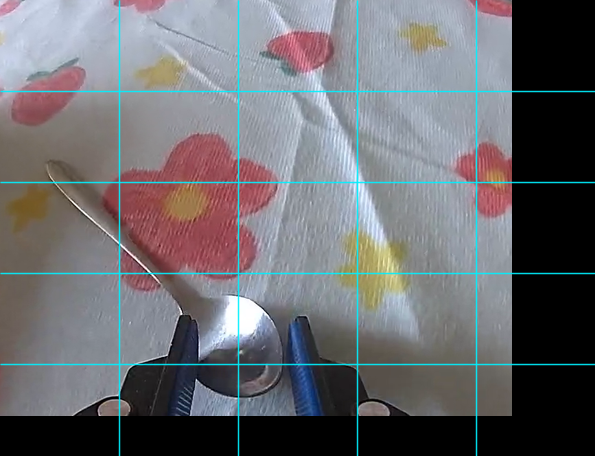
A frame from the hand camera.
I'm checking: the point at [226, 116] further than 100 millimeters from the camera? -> Yes
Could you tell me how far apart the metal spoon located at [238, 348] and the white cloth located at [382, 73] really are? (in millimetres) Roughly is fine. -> 138
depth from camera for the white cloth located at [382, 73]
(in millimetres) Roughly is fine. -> 184
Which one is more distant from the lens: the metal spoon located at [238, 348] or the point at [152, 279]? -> point at [152, 279]
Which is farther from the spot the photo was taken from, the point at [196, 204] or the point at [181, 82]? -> point at [181, 82]
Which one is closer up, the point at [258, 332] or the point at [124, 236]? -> point at [258, 332]
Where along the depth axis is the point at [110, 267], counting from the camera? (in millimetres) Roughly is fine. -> 150
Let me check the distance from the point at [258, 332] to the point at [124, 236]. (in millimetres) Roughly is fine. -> 66
